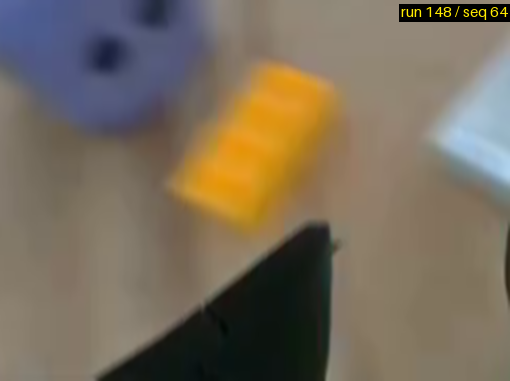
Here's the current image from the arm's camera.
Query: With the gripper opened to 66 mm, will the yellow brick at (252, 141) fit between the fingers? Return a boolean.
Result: true
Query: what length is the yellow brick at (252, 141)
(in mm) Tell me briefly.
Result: The actual length of the yellow brick at (252, 141) is close to 63 mm.
